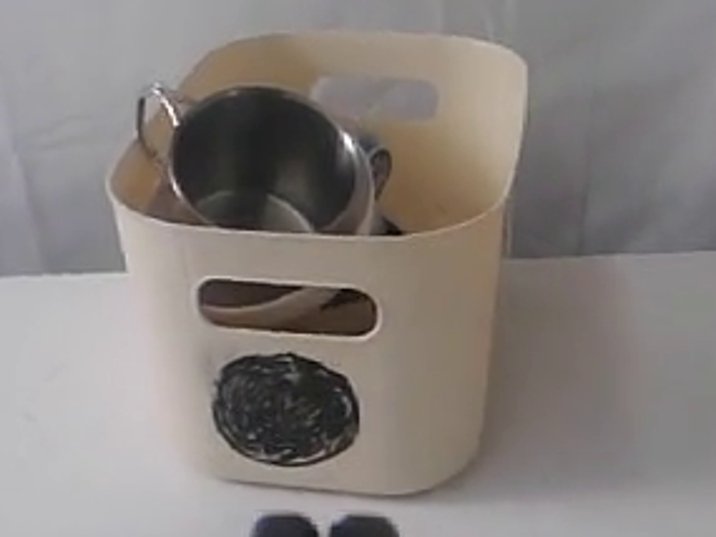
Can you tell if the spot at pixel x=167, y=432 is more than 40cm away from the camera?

Yes.

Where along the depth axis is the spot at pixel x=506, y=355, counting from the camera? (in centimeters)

66.9cm.

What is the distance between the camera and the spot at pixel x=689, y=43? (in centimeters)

77.3cm.

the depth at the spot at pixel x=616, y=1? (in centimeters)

76.0cm.

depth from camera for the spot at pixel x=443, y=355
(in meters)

0.520m.

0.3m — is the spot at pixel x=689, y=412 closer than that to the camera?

No.

